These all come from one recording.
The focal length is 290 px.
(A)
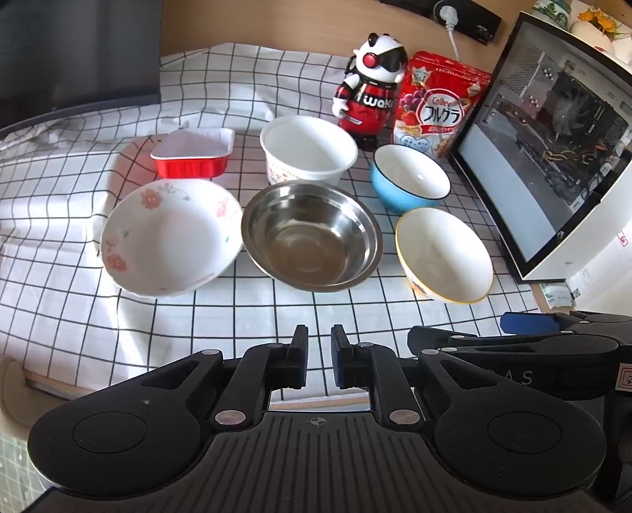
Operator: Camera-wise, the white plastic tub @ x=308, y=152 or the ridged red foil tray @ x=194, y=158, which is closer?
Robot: ridged red foil tray
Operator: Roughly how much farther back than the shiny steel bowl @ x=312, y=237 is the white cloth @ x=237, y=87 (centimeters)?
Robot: 7.3
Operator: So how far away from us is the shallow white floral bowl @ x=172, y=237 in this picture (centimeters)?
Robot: 36.2
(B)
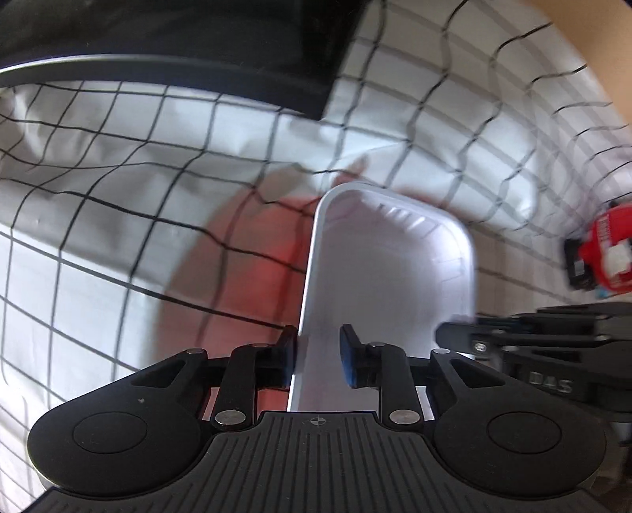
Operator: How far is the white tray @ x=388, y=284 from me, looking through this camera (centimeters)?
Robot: 18.7
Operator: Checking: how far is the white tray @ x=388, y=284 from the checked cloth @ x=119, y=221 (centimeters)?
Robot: 16.5
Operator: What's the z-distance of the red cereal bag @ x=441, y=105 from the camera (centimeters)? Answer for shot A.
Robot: 49.7
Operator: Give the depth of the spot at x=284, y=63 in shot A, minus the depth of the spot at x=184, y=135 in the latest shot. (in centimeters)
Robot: 31.3
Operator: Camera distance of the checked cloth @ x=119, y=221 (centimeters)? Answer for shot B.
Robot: 12.8
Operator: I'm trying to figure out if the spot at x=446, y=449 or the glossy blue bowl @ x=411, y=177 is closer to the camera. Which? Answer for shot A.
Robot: spot at x=446, y=449
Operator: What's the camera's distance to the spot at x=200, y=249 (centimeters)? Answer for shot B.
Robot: 15.0
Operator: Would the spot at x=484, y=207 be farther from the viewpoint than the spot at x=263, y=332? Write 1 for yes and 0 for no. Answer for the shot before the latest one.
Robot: 1
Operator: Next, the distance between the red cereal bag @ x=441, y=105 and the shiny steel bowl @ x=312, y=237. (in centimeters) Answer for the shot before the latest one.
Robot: 38.8
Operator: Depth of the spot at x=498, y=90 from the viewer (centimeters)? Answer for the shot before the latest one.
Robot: 45.8
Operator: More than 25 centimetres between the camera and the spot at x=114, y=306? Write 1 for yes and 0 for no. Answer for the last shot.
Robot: 0
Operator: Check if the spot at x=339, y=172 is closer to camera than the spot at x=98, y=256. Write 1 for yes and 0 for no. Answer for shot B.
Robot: 0
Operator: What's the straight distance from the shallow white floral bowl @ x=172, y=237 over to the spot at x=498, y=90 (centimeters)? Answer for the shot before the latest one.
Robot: 67.0
